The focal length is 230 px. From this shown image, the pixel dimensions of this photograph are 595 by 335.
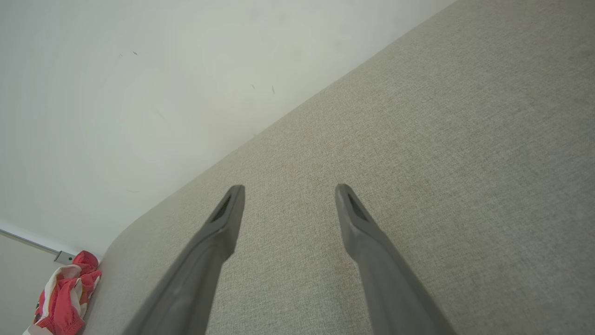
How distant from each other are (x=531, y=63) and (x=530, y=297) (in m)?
0.19

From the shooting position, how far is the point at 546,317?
10.4 cm

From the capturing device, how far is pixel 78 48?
0.45m

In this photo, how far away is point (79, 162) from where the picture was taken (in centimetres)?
63.1

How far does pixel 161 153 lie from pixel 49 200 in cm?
45.9

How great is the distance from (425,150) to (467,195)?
0.05 m

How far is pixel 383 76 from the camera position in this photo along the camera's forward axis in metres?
0.30

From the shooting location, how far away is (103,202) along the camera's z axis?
2.428 feet

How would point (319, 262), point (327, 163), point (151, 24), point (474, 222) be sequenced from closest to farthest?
point (474, 222)
point (319, 262)
point (327, 163)
point (151, 24)

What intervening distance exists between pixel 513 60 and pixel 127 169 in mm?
836

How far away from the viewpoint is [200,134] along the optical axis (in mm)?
608

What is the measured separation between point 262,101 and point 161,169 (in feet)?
1.22

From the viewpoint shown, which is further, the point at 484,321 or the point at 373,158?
the point at 373,158

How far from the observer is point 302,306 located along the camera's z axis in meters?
0.17

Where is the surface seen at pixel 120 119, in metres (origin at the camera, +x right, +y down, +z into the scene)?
(-0.438, -0.117, 0.560)

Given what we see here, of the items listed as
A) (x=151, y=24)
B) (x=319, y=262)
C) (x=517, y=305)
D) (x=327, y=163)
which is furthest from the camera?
(x=151, y=24)

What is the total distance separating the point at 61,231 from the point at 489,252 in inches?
47.58

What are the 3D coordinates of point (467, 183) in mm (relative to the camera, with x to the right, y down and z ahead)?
(120, 12, 157)

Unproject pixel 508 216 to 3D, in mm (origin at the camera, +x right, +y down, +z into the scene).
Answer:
(129, 30, 135)

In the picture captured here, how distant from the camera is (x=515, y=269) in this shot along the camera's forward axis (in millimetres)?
120

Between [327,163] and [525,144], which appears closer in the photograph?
[525,144]

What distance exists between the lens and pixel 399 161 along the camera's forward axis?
19.8 centimetres

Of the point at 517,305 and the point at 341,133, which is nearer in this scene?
the point at 517,305
